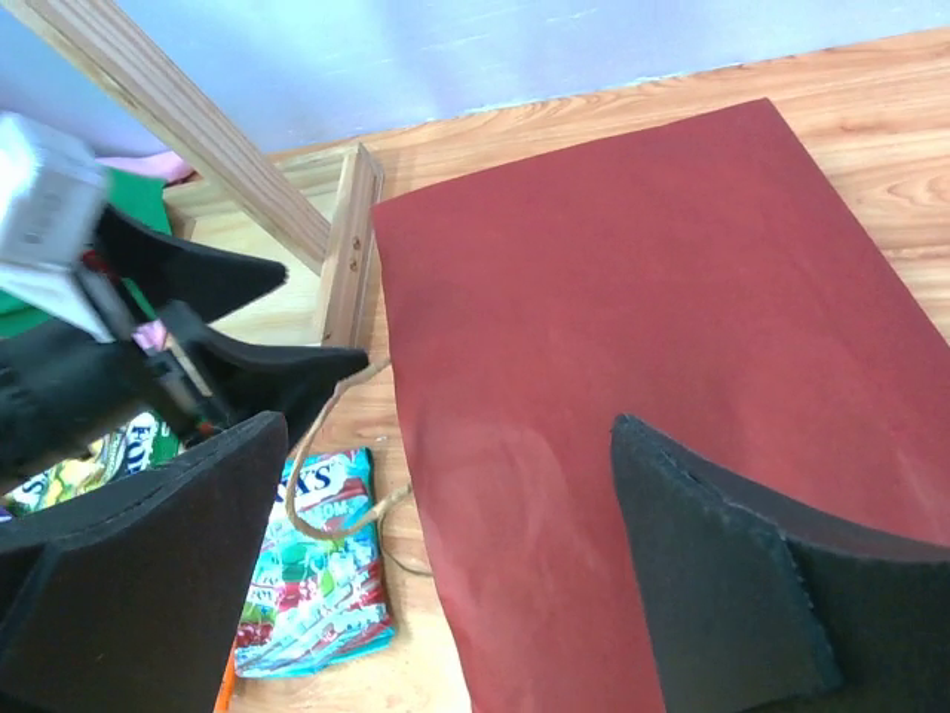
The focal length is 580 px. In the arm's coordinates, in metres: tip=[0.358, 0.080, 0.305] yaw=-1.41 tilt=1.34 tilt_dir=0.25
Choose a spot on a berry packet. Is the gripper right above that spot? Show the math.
Berry packet: pixel (315, 615)
Spot straight below the gripper: (556, 515)
Gap right in the picture ≈ -0.222 m
Gap up in the picture ≈ -0.035 m
Picture right, in the arm's axes = (cos(yaw), sin(yaw)) = (cos(-1.41), sin(-1.41)) = (0.160, -0.987)
Picture up, in the arm's axes = (-sin(yaw), cos(yaw)) = (0.987, 0.160)
Move = gap right × picture right + gap up × picture up = -0.222 × (0.160, -0.987) + (-0.035) × (0.987, 0.160) = (-0.070, 0.214) m
Goal = tip + move = (0.358, 0.080) + (-0.070, 0.214) = (0.288, 0.294) m
Distance to move = √((-0.070)² + 0.214²) = 0.225 m
Lined up (within 0.02 m)? 0.225 ≥ 0.02, so no
